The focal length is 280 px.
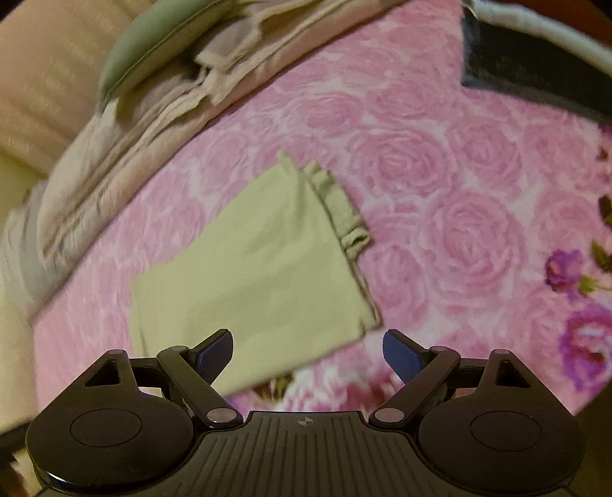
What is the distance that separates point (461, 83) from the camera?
0.316 metres

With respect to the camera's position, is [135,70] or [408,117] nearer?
[408,117]

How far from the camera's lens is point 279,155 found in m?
0.365

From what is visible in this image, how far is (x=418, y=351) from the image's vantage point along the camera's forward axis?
0.319 feet

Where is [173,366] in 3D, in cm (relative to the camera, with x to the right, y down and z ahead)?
(-4.2, 3.2, 8.1)

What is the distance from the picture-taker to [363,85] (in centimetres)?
39.6

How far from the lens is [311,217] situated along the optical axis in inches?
12.35

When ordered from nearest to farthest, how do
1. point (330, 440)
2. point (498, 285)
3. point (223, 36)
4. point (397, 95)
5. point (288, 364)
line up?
point (330, 440) < point (498, 285) < point (288, 364) < point (397, 95) < point (223, 36)

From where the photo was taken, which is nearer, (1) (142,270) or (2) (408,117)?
(2) (408,117)

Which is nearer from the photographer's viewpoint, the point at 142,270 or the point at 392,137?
the point at 392,137

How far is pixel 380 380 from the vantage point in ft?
0.840

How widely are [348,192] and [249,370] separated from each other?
0.245 m

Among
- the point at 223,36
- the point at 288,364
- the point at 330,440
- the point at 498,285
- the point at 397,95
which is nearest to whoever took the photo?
the point at 330,440

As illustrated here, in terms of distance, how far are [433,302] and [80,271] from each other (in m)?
0.883

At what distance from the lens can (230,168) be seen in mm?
464

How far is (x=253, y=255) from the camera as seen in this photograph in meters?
0.338

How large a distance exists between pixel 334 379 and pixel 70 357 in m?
0.753

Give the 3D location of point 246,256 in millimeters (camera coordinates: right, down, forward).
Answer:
(-70, -10, 342)

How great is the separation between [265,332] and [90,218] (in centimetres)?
61.3

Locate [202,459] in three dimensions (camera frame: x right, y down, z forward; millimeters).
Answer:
(-20, 37, 43)

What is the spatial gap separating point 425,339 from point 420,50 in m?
0.477

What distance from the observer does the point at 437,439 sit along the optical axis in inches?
1.86

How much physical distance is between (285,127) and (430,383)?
45.6cm
